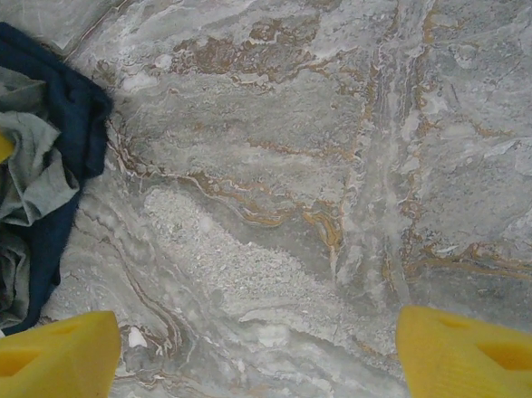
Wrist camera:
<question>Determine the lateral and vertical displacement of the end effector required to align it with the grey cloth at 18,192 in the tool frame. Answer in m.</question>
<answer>left 0.208 m, down 0.060 m</answer>
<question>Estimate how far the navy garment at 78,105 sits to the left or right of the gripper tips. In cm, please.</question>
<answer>left 14.8 cm</answer>
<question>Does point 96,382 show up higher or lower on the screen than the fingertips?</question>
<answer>lower</answer>
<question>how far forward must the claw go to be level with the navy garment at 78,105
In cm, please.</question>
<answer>23.1 cm</answer>
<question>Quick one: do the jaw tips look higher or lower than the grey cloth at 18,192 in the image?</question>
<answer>lower</answer>
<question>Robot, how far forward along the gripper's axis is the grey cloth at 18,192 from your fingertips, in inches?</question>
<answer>8.3 in</answer>
